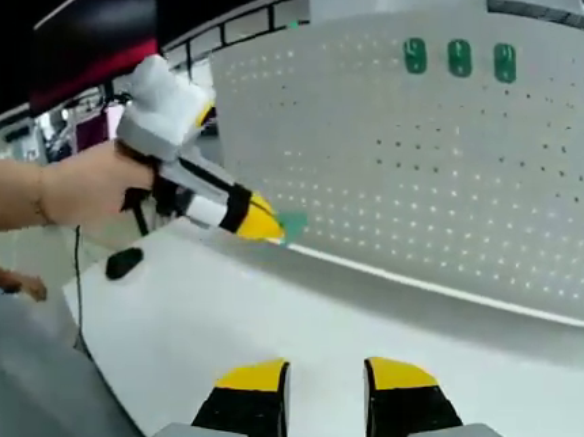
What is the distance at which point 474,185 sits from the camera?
0.286m

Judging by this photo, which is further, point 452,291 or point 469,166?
point 452,291

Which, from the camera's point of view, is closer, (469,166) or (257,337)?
(469,166)

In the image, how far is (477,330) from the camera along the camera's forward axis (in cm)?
29.0

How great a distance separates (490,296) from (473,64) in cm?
30.3

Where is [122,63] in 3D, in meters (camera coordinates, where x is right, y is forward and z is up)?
(-0.468, 0.596, 0.415)

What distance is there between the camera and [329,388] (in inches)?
10.42

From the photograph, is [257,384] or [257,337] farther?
[257,337]

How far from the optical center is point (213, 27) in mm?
3990

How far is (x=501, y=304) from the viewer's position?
1.016ft

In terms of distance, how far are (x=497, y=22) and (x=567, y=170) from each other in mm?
179

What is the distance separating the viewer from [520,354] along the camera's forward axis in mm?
235

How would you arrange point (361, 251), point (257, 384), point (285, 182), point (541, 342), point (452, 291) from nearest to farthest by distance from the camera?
1. point (257, 384)
2. point (541, 342)
3. point (452, 291)
4. point (361, 251)
5. point (285, 182)

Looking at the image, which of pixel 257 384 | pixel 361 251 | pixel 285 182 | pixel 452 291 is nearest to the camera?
pixel 257 384

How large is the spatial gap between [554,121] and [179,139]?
14.22 inches

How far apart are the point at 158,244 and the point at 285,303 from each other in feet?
1.213

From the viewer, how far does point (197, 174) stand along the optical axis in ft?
0.837

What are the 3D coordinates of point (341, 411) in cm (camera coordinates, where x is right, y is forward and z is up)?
(4.4, 23.6, -19.2)

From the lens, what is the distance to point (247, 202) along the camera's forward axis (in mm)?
261

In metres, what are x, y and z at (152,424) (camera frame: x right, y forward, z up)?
(-0.162, 0.229, -0.221)

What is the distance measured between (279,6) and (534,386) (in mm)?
4379

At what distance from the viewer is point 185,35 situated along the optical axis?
4352 millimetres

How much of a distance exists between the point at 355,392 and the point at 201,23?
214.80 inches
